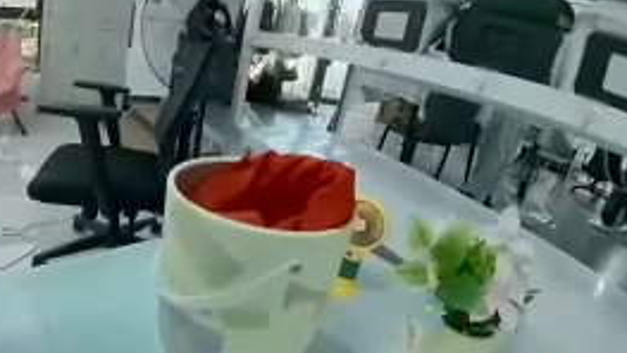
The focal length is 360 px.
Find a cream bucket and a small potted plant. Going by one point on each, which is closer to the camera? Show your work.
Cream bucket: at (256, 285), depth ≈ 26.7 cm
Small potted plant: at (473, 277), depth ≈ 34.0 cm
Comparison: 26.7 < 34.0
Closer to the camera: cream bucket
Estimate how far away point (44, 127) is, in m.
2.958
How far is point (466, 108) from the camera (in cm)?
206.3
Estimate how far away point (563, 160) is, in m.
3.871
